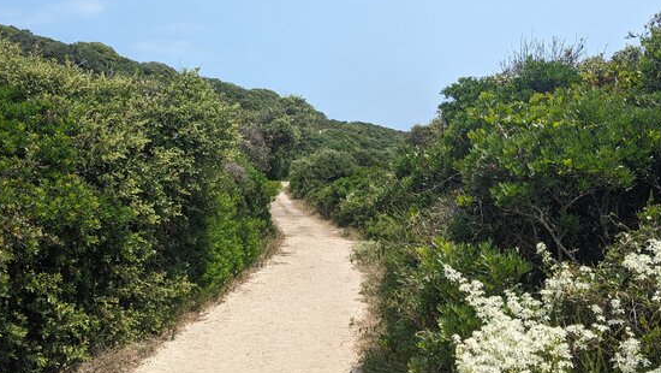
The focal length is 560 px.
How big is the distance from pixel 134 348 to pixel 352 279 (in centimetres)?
735

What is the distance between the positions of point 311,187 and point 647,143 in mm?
27161

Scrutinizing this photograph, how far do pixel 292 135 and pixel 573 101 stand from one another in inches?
1240

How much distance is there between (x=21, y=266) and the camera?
6.22 m

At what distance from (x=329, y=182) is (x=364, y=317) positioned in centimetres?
2094

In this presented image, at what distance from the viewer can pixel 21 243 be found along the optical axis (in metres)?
5.92

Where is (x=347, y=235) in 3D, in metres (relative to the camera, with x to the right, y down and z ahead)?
(0.69, 2.03, 23.44)

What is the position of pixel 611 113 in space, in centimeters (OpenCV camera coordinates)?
(290, -76, 619)

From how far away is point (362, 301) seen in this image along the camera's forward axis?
12149 mm

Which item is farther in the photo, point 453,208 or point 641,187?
point 453,208

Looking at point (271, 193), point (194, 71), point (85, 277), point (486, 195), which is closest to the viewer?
point (486, 195)

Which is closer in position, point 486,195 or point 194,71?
point 486,195

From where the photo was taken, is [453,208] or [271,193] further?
[271,193]

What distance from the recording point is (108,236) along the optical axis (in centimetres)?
771

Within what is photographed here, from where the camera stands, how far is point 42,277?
6.42 meters

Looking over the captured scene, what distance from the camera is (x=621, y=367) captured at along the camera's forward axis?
3.63 meters

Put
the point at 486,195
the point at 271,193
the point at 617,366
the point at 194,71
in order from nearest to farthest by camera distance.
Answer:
the point at 617,366
the point at 486,195
the point at 194,71
the point at 271,193

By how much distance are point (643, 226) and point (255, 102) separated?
57.4 meters

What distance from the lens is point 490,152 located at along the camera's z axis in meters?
6.09

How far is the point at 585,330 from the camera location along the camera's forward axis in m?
3.99

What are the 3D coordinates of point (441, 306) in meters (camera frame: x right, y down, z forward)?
(0.98, 1.07, 5.12)

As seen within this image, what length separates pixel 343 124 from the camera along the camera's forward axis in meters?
78.2

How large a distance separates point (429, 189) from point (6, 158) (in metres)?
5.84
